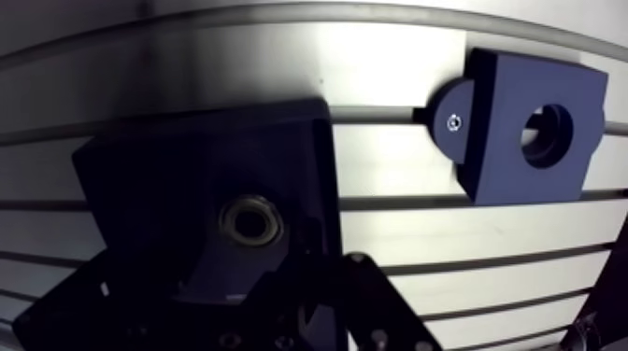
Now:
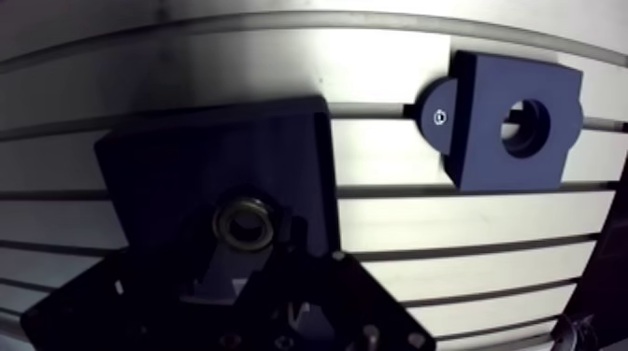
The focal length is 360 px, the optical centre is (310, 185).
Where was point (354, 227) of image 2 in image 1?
[358, 241]
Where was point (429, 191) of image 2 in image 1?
[440, 202]
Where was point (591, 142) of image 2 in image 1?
[612, 148]
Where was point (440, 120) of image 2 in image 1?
[455, 126]
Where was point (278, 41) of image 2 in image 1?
[272, 37]
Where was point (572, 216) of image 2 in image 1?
[588, 225]
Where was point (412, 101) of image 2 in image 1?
[423, 104]
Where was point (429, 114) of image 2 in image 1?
[442, 119]
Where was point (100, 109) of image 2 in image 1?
[81, 114]
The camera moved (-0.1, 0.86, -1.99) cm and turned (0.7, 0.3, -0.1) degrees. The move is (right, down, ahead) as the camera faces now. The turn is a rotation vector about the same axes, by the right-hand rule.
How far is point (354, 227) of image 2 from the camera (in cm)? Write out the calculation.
In image 1: (358, 241)
Lens distortion: small
With the camera's turn undone = (358, 241) rotated by (-0.7, -0.3, 0.1) degrees = (356, 246)
Disparity in y = 246 − 227 = 19 px
Pixels from centre = 246 − 185 = 61 px
Depth = (focal length × move down − pixels from centre × move ahead) / disparity = (360 × 0.86 − 61 × (-1.99)) / 19 = (309.6 − (-121.39)) / 19 = 430.99 / 19 = 22.7 cm
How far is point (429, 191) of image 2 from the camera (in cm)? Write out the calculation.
In image 1: (440, 202)
Lens distortion: too large to triangulate
Depth by eye ≈ 21.9 cm
